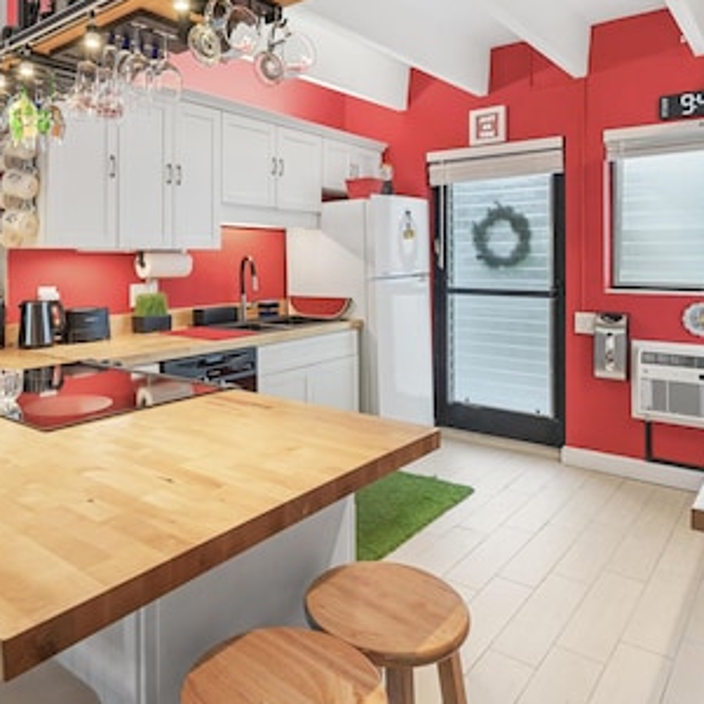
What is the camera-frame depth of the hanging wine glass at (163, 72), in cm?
193.0
